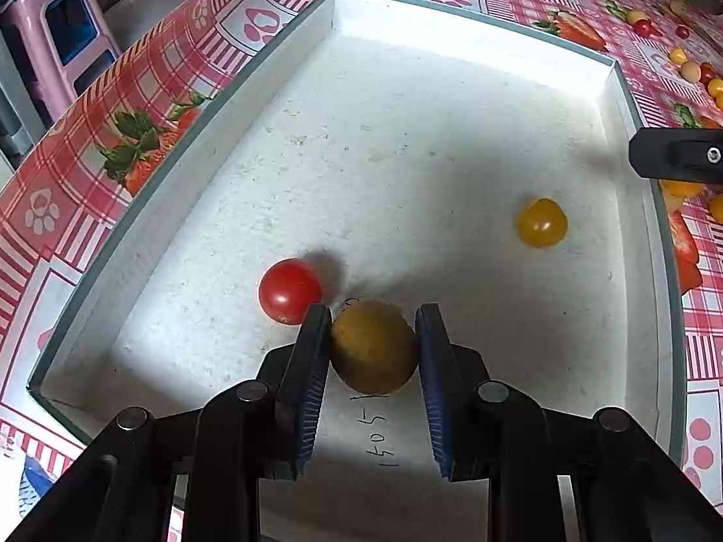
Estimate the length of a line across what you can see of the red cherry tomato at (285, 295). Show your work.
Actual span ≈ 2.3 cm
Endpoints: (266, 315), (312, 267)
Span in pixels = sqrt((312 - 266)^2 + (315 - 267)^2) = 66 px
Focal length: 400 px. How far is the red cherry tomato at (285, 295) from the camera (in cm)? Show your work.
Depth = focal length * actual span / span in pixels = 400 * 2.3 / 66 = 13.9 cm
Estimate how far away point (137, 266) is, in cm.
13.5
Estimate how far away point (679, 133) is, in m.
0.11
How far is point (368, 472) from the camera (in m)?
0.11
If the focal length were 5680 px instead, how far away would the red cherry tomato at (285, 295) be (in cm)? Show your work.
Depth = focal length * actual span / span in pixels = 5680 * 2.3 / 66 = 197.9 cm
